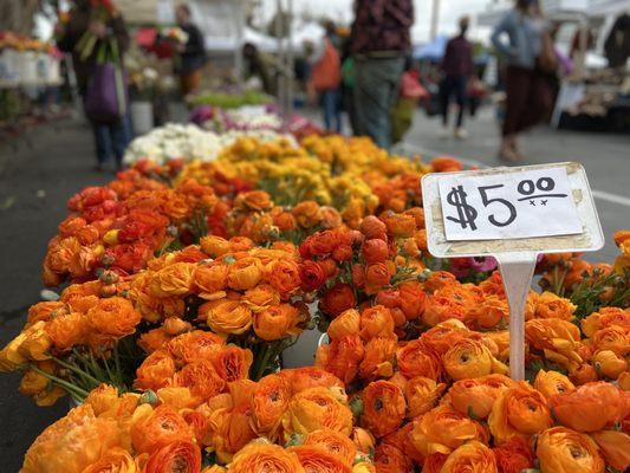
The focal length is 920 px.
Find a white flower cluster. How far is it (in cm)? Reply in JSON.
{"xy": [188, 143], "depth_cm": 361.5}
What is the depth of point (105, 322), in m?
1.728
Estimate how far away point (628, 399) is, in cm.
154.8
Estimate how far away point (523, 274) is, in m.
1.676
